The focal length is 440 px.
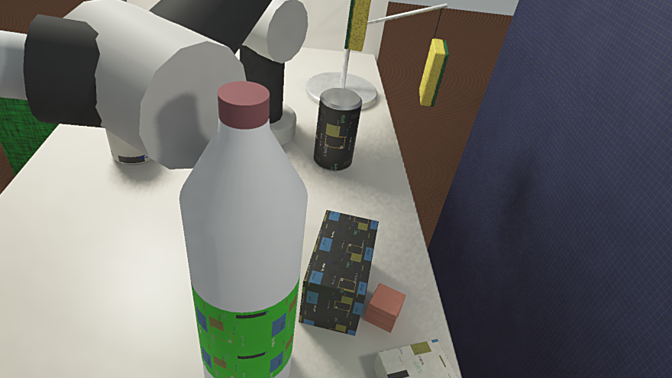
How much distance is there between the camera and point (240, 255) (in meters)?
0.284

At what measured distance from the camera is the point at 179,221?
0.598 metres

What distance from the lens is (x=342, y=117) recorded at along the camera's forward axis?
25.91 inches

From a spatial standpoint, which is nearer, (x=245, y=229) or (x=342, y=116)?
(x=245, y=229)

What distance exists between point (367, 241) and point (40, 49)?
0.353m

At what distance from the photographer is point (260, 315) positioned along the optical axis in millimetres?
331

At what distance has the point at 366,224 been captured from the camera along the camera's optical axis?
0.529 meters

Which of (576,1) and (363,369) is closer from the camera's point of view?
(363,369)

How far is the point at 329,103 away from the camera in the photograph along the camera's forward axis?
65.3 cm

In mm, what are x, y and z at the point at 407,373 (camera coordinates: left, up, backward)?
(-71, -183, -437)

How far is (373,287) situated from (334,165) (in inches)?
9.26

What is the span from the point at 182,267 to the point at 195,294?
21.8 cm

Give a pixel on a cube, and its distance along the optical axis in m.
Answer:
(384, 307), 0.489 m

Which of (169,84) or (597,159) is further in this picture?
(597,159)

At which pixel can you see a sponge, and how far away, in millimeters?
[433,72], 819 millimeters

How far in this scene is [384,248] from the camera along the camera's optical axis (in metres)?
0.605

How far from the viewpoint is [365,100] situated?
2.959 ft

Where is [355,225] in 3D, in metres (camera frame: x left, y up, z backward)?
(-0.023, -0.044, -0.525)

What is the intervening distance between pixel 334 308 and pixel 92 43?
0.329m

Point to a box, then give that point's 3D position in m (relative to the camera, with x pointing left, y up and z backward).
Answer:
(338, 273), at (-0.003, -0.089, -0.466)

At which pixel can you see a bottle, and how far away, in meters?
[244,242], 0.277 meters
